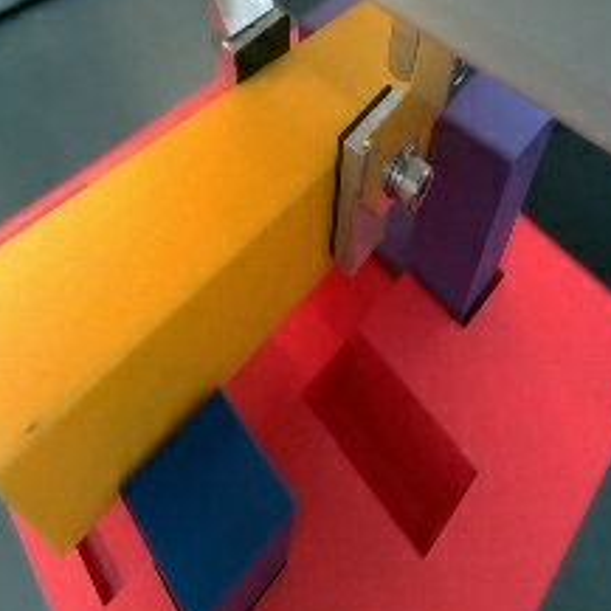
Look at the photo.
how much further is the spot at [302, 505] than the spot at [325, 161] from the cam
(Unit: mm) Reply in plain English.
Depth difference is 45 mm.
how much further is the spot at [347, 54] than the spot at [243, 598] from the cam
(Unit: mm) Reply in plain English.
Depth difference is 21 mm.
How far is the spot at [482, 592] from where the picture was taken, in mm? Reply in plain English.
It's 149 mm away.
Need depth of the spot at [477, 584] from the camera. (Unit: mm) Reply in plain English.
About 150 mm from the camera.
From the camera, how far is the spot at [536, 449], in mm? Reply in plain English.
Somewhere near 172 mm.
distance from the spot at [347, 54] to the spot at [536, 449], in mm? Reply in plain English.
I get 129 mm.
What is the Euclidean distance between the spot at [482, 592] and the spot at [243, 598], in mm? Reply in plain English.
Around 84 mm, point to point.
